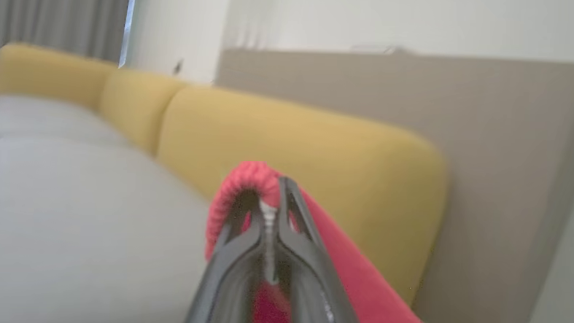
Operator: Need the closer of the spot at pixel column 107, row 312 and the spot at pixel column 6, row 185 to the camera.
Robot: spot at pixel column 107, row 312
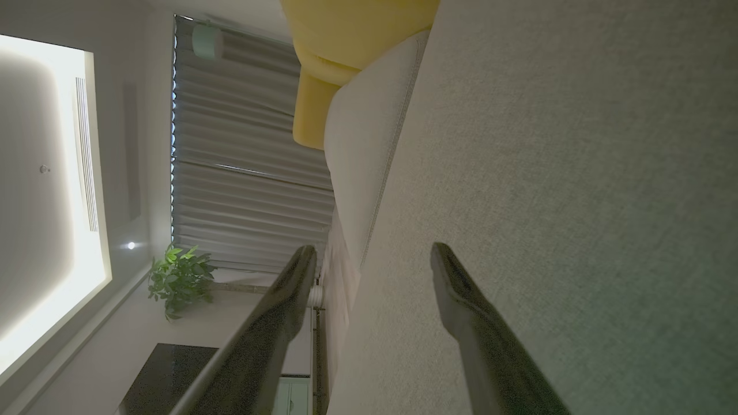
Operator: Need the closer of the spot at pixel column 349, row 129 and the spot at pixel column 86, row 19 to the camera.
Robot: spot at pixel column 349, row 129
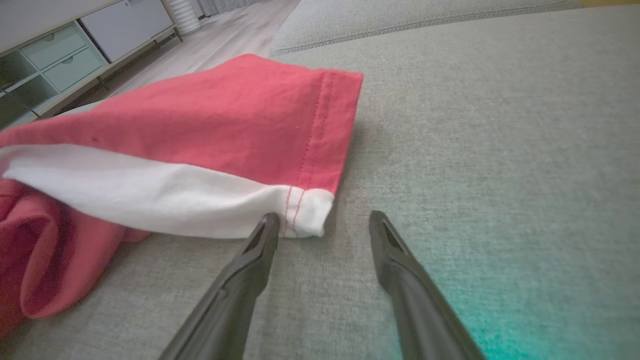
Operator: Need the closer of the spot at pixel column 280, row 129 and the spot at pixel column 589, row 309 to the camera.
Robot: spot at pixel column 589, row 309
